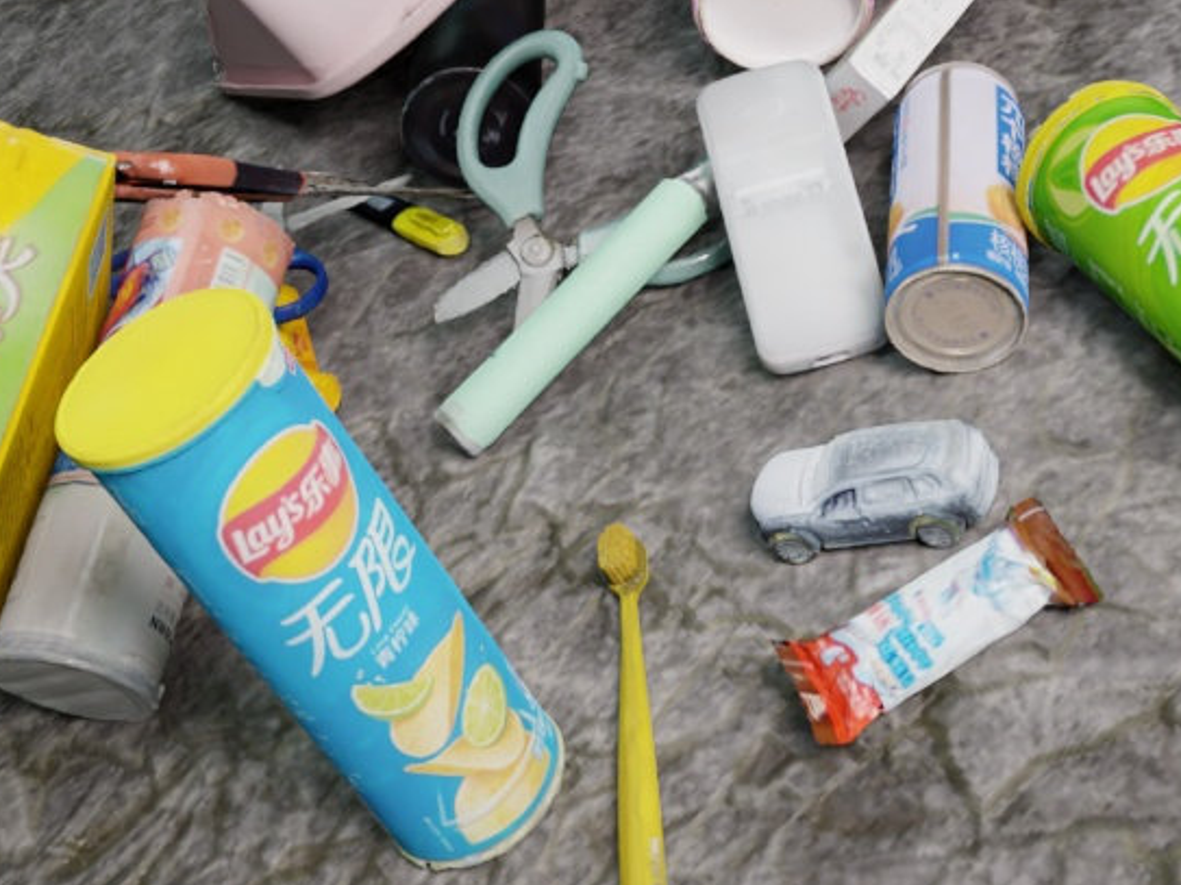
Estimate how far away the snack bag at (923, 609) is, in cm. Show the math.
Opposite edges: (801, 699), (1072, 546)
Real size across the view ~ 10.2 cm
Size in pixels = sqrt((1072 - 801)**2 + (699 - 546)**2) = 311 px
Focal length ~ 2000 px
Depth = focal length * real size / size in pixels = 2000 * 10.2 / 311 = 65.6 cm
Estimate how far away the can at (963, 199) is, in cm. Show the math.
Opposite edges: (955, 62), (955, 373)
Real size across the view ~ 12.3 cm
Size in pixels = 373 - 62 = 311 px
Depth = focal length * real size / size in pixels = 2000 * 12.3 / 311 = 79.1 cm
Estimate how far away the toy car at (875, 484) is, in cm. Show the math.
Opposite edges: (750, 504), (1000, 477)
Real size across the view ~ 8.9 cm
Size in pixels = sqrt((1000 - 750)**2 + (504 - 477)**2) = 251 px
Depth = focal length * real size / size in pixels = 2000 * 8.9 / 251 = 70.9 cm
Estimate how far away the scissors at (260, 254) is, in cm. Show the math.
Opposite edges: (113, 169), (404, 190)
Real size across the view ~ 14.2 cm
Size in pixels = sqrt((404 - 113)**2 + (190 - 169)**2) = 292 px
Depth = focal length * real size / size in pixels = 2000 * 14.2 / 292 = 97.3 cm
